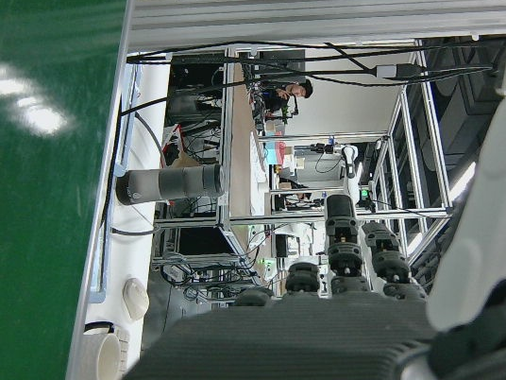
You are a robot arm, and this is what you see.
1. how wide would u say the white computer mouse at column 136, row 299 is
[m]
0.055 meters
